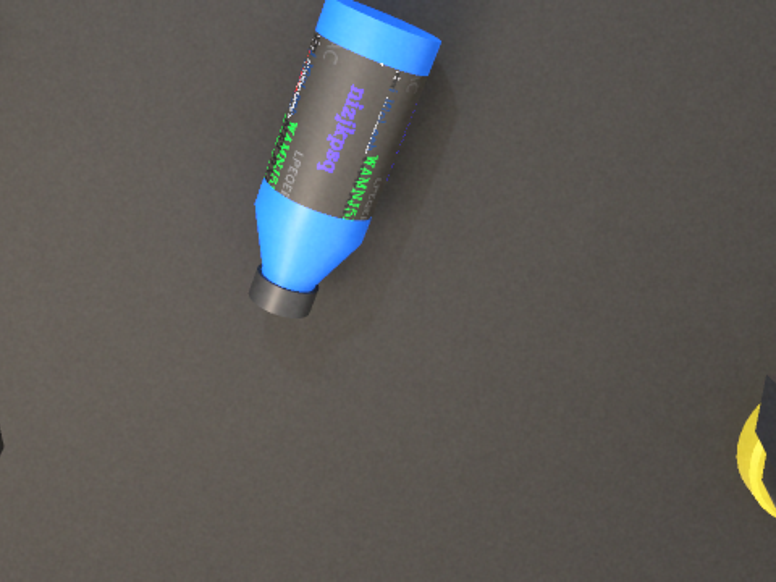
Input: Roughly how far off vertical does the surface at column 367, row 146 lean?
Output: around 67°
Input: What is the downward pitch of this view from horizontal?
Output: around 67°
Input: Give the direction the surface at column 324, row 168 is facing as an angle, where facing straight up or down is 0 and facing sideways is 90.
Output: around 9°
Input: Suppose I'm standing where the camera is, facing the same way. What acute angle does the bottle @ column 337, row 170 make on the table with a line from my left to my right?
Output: around 69°
